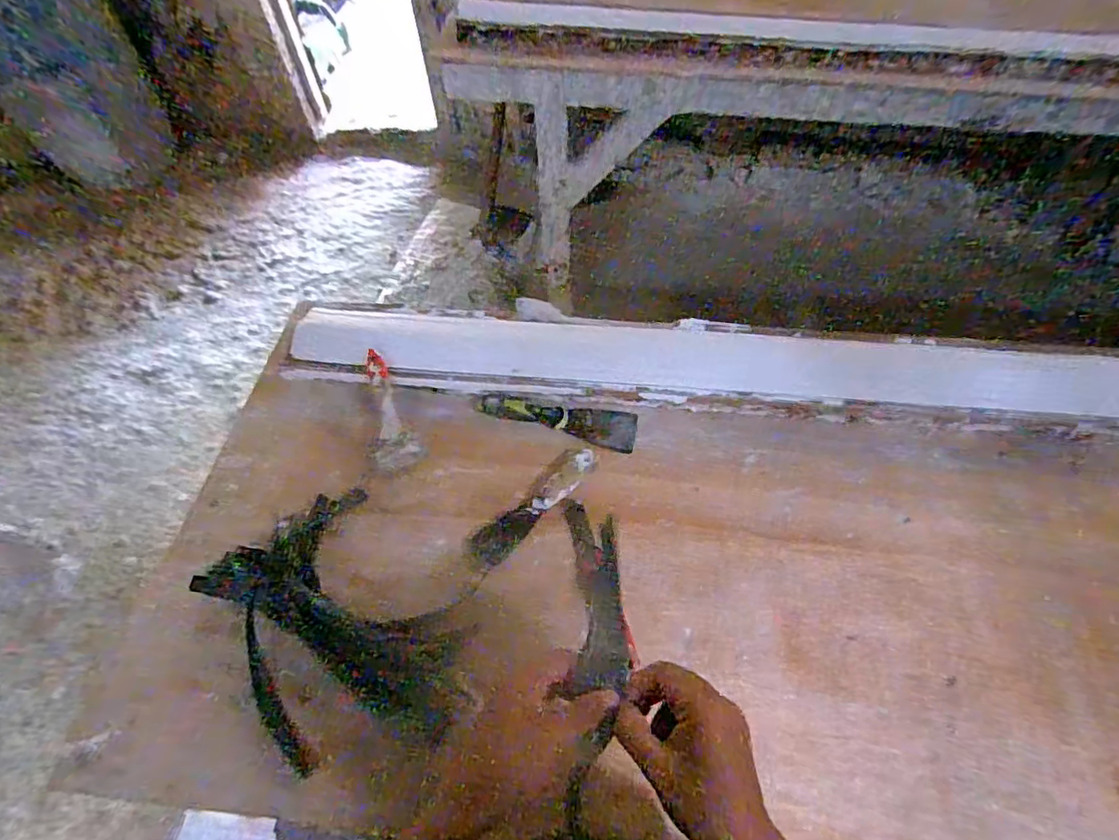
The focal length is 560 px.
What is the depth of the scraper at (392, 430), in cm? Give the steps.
Opposite edges: (374, 349), (383, 473)
Physical size across the view ≈ 14.8 cm
Apparent size = √((383 - 374)² + (473 - 349)²) = 124 px
Depth = focal length × physical size / apparent size = 560 × 14.8 / 124 = 66.8 cm
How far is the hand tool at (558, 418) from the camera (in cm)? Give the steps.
Opposite edges: (480, 397), (636, 436)
Physical size across the view ≈ 19.5 cm
Apparent size = √((636 - 480)² + (436 - 397)²) = 161 px
Depth = focal length × physical size / apparent size = 560 × 19.5 / 161 = 67.8 cm
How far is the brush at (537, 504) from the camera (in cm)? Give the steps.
Opposite edges: (473, 559), (592, 450)
Physical size across the view ≈ 18.2 cm
Apparent size = √((592 - 473)² + (559 - 450)²) = 161 px
Depth = focal length × physical size / apparent size = 560 × 18.2 / 161 = 63.3 cm
